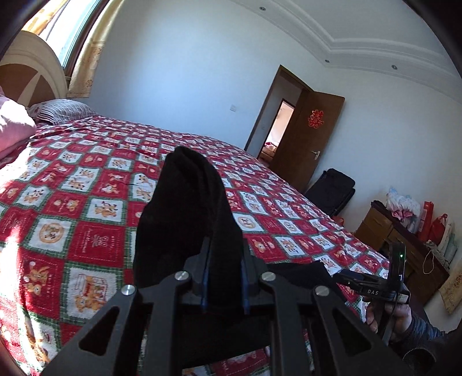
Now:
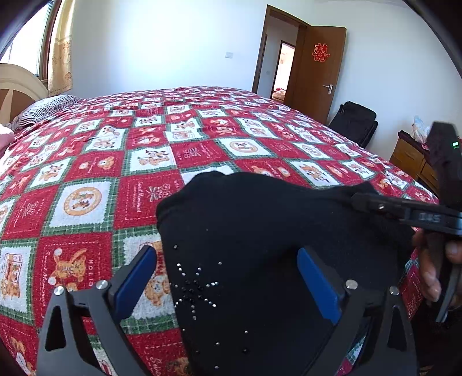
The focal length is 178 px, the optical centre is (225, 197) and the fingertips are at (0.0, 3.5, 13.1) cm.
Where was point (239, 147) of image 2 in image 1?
[244, 222]
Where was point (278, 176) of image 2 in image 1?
[267, 249]
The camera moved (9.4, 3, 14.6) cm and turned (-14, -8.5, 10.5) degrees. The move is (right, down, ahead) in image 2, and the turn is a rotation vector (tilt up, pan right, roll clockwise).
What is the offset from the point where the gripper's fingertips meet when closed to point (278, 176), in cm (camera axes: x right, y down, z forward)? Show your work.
In image 1: (267, 249)
Lens distortion: too large to triangulate
Depth by eye ≈ 25.4 cm
Right of the camera ≈ 7.9 cm
Down from the camera ≈ -3.0 cm
Offset = (right, down, depth) - fingertips = (7.9, -3.0, 25.4) - (0.0, 3.5, 13.1) = (7.9, -6.5, 12.3) cm
Between the fingers? no
